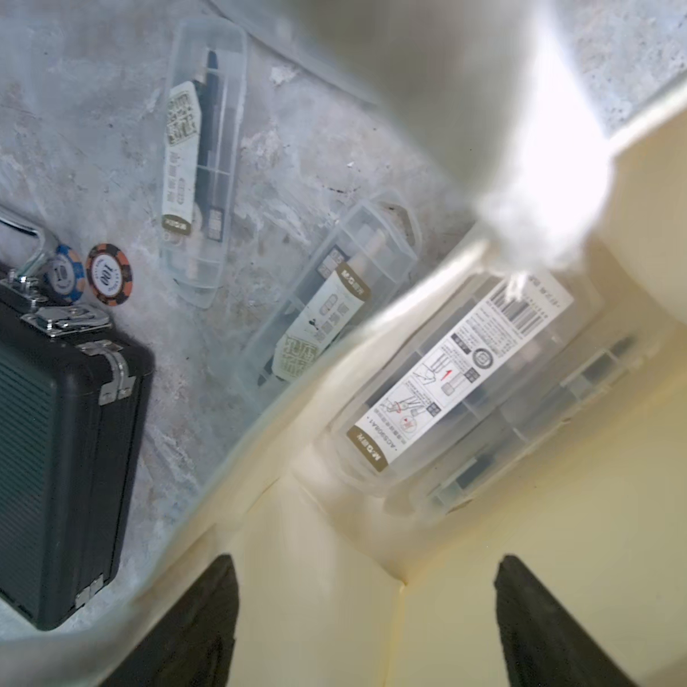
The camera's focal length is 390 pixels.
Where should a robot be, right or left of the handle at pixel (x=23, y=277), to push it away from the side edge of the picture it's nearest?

left

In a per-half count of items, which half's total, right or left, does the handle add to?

left

